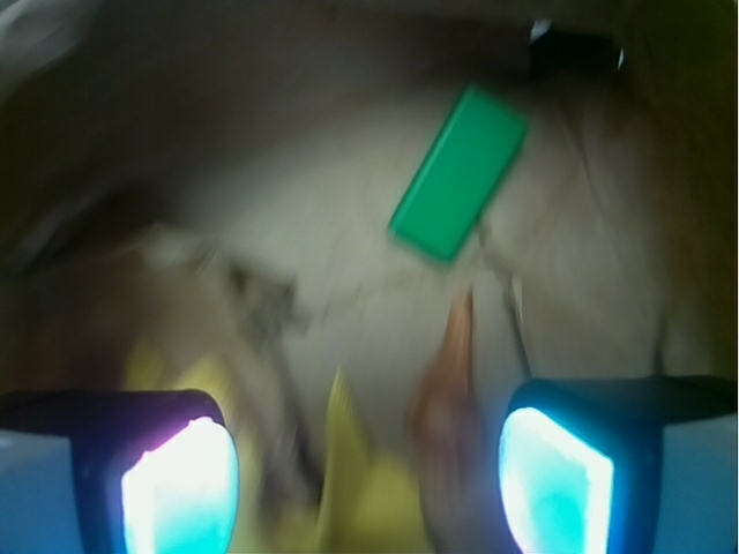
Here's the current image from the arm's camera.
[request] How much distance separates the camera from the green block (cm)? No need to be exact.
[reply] 16 cm
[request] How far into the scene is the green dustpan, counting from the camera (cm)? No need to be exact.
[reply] I can't spot any green dustpan.
